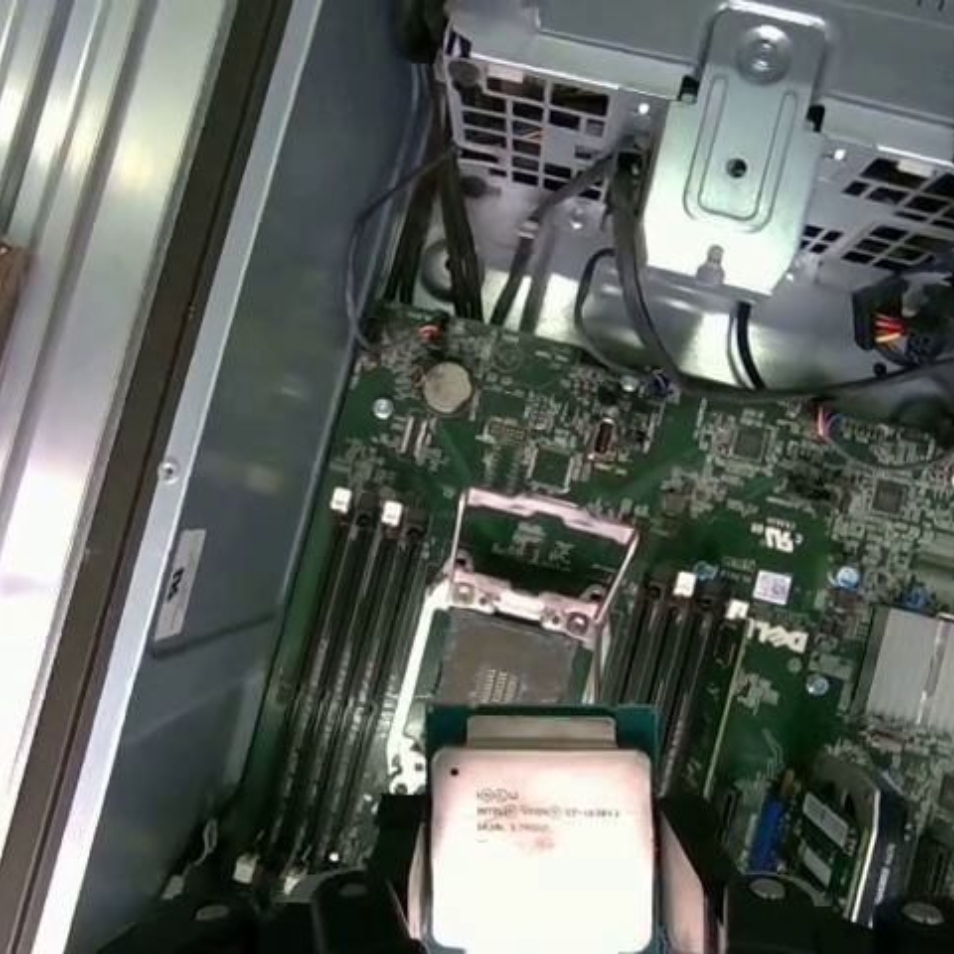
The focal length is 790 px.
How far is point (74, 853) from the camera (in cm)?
16.9
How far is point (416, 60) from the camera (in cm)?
28.9
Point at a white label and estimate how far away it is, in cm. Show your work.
Location: (177, 605)
Edges: (165, 639), (193, 529)
Size in pixels = sqrt((193 - 165)^2 + (639 - 529)^2) = 114 px
Physical size: about 3.1 cm
Distance = focal length * physical size / size in pixels = 790 * 3.1 / 114 = 21.5 cm
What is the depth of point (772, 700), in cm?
30.8
